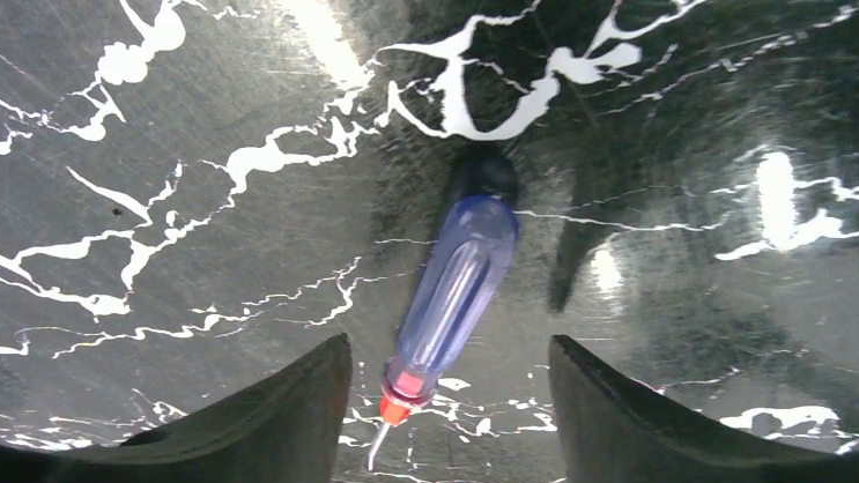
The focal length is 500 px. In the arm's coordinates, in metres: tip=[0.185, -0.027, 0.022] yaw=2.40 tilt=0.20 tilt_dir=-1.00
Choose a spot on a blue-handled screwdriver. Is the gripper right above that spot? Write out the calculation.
Blue-handled screwdriver: pixel (457, 288)
Where the gripper would land: (448, 346)
Gap right in the image ≈ 0.003 m
Gap up in the image ≈ 0.025 m
Image right, in the arm's axes = (cos(yaw), sin(yaw)) = (cos(2.40), sin(2.40)) = (-0.737, 0.675)
Image up, in the arm's axes = (-sin(yaw), cos(yaw)) = (-0.675, -0.737)
Move = gap right · image right + gap up · image up = 0.003 · (-0.737, 0.675) + 0.025 · (-0.675, -0.737) = (-0.019, -0.016) m
New position = tip + move = (0.185, -0.027) + (-0.019, -0.016) = (0.166, -0.043) m
Distance to move = √((-0.019)² + (-0.016)²) = 0.025 m
Lined up (within 0.02 m)? 0.025 ≥ 0.02, so no
